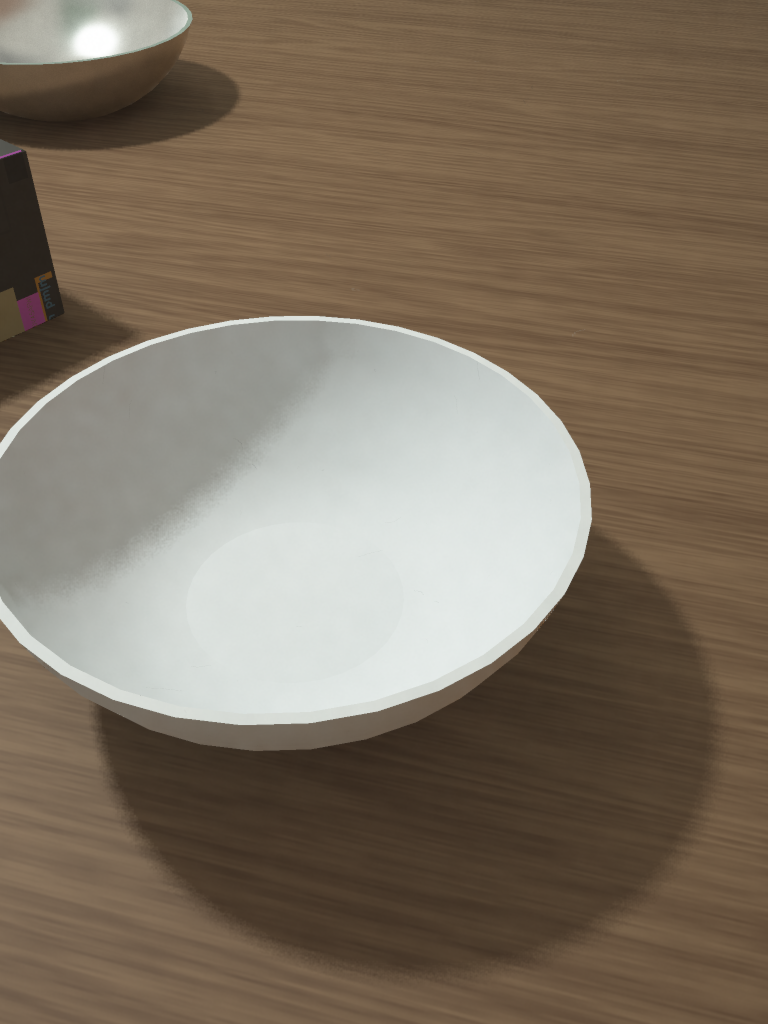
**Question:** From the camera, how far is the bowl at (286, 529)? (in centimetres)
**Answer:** Maybe 33.0 centimetres.

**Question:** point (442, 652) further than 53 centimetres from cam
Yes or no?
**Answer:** no

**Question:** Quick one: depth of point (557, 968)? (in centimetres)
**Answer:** Estimated at 22.5 centimetres.

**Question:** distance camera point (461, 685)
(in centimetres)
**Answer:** 22.3 centimetres or so.

